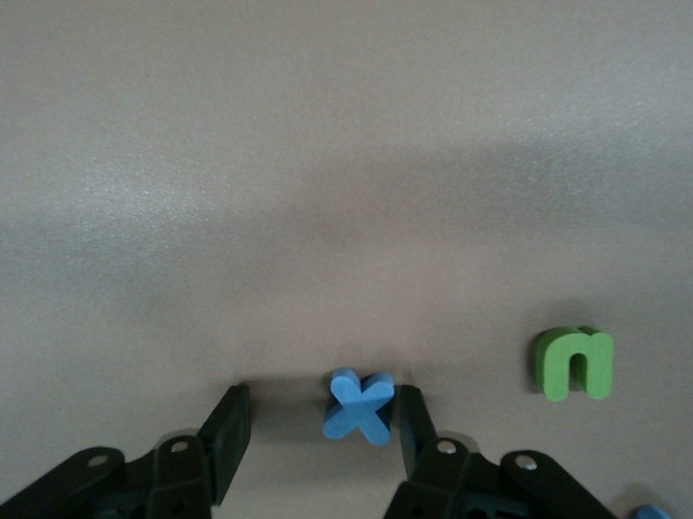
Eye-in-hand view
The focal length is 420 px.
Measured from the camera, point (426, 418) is 13 cm away.
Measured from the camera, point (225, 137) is 14 cm away.
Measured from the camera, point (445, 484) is 9 cm away.
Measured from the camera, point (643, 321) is 15 cm away.
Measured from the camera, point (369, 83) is 14 cm away.
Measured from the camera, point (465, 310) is 15 cm away.
